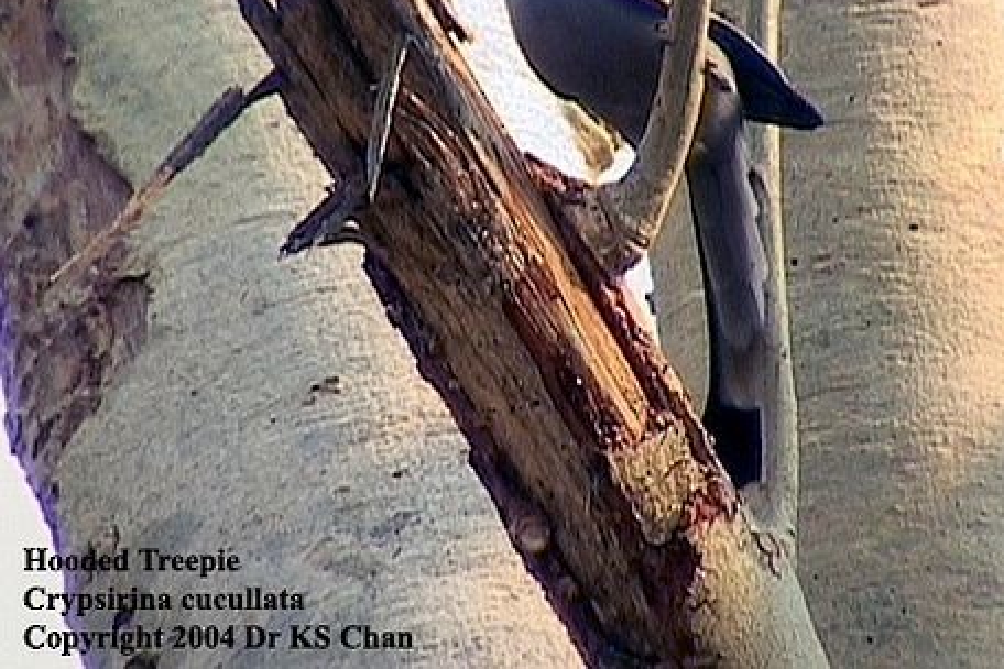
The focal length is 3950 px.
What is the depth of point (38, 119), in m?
1.491
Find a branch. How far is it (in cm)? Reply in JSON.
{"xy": [511, 306], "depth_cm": 119.5}
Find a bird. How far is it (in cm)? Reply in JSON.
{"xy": [619, 89], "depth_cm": 145.7}
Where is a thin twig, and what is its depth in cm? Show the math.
Pixel: (168, 174)
Endpoints: (51, 289), (271, 71)
Span in the image = sqrt((271 - 51)^2 + (289 - 71)^2) = 310 px
True span: about 9.6 cm
Distance = focal length * true span / span in the image = 3950 * 9.6 / 310 = 122.3 cm
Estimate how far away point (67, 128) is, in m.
1.476
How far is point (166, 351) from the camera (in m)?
1.390
